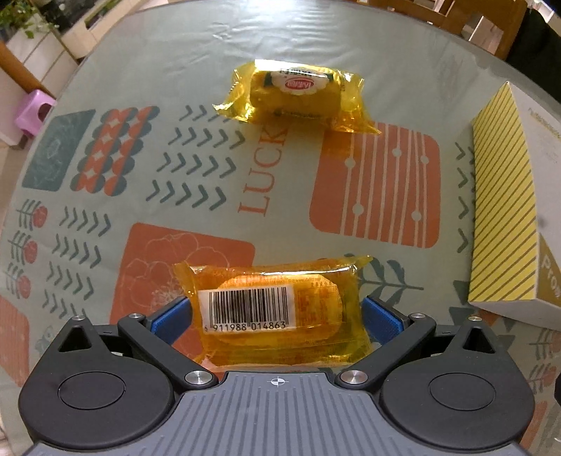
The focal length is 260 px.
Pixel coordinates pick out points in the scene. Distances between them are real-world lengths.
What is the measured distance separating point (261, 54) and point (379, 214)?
19.4 centimetres

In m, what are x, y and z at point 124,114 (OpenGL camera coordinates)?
(-0.155, 0.126, -0.209)

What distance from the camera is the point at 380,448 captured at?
36mm

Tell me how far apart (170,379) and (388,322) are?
0.09m

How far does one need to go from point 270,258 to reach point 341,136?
110 mm

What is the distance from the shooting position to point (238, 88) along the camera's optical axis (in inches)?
6.88

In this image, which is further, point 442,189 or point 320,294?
point 442,189

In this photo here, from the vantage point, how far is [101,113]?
213 millimetres

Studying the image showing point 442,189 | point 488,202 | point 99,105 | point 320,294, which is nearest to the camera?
point 320,294

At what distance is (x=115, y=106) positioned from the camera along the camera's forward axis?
0.21 metres

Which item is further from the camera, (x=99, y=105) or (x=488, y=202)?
(x=99, y=105)

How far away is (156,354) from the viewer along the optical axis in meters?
0.07

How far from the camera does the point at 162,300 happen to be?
0.17 metres

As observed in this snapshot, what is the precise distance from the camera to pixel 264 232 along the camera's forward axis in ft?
0.58

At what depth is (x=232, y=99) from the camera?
17.2cm

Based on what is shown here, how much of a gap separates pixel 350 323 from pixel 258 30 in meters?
0.30

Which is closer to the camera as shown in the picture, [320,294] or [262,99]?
[320,294]

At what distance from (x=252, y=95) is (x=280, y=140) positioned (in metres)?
0.04

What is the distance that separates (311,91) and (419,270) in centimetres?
14.8

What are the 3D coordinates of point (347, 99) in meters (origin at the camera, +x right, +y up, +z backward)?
(0.051, 0.103, -0.167)

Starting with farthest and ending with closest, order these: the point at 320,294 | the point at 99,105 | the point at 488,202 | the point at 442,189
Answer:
the point at 99,105, the point at 442,189, the point at 488,202, the point at 320,294

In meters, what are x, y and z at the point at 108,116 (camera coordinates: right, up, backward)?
(-0.177, 0.129, -0.211)

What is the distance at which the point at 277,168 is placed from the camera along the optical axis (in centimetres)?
18.7
